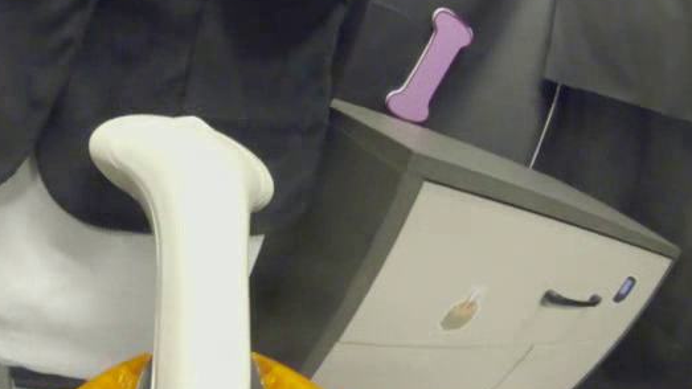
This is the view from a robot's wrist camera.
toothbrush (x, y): no toothbrush in view
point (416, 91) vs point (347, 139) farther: point (416, 91)
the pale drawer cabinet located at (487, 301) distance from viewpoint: 33.3 cm
